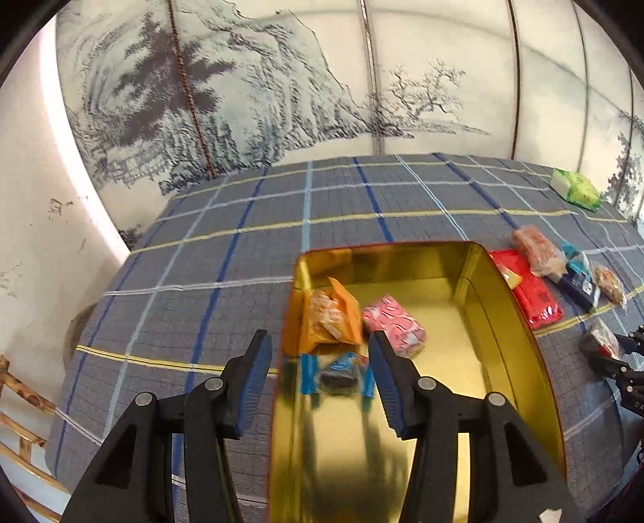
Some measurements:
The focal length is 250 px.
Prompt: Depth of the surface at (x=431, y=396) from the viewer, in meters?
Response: Around 0.067 m.

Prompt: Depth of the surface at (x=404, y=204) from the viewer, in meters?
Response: Around 0.356 m.

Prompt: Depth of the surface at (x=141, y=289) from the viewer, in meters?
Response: Around 0.296 m.

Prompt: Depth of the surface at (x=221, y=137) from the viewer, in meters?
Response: Around 0.584 m.

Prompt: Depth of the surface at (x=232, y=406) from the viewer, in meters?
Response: Around 0.072 m.

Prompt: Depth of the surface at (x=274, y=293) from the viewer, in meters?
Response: Around 0.258 m.

